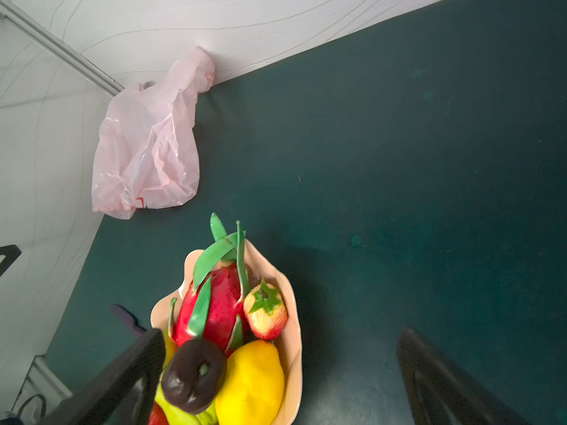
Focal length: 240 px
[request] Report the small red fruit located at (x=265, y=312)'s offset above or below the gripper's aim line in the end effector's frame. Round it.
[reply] down by 5 inches
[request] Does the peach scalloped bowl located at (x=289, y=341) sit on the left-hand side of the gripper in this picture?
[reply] no
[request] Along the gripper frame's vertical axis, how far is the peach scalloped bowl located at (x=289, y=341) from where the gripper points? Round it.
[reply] down by 6 inches
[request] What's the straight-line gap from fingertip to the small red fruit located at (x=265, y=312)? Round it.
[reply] approx. 7 inches
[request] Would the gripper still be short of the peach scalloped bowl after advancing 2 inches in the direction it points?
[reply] yes
